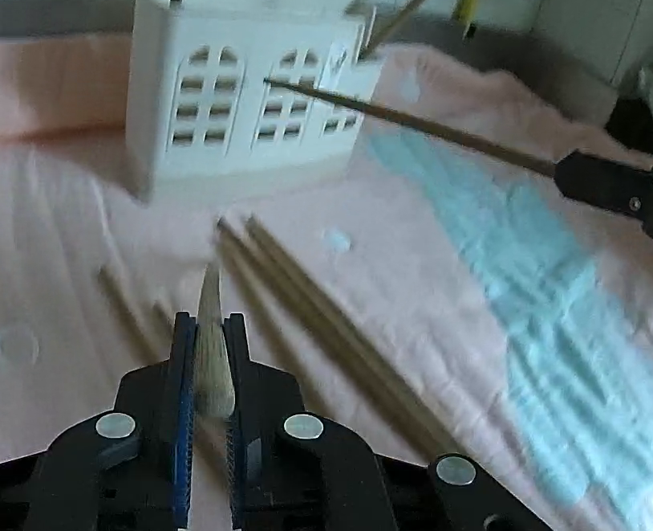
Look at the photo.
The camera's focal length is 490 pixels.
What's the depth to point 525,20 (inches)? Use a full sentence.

Point 525,20 is at a depth of 26.2 in.

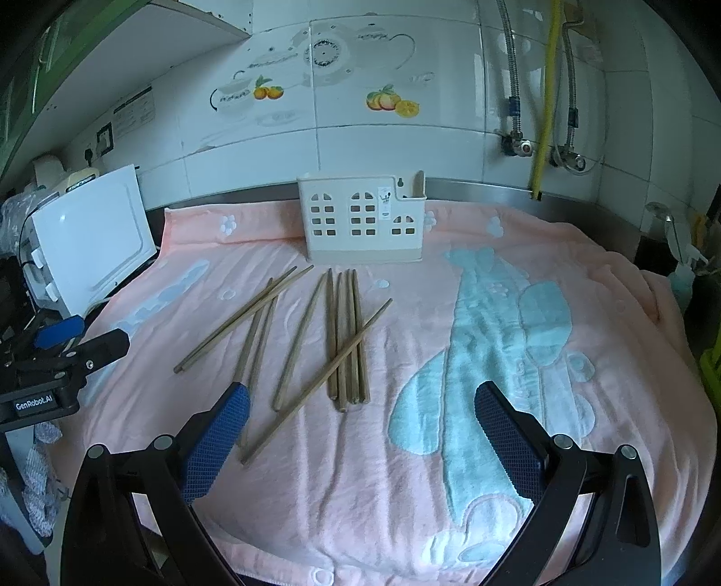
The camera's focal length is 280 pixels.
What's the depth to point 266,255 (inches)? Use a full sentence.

Point 266,255 is at a depth of 19.3 in.

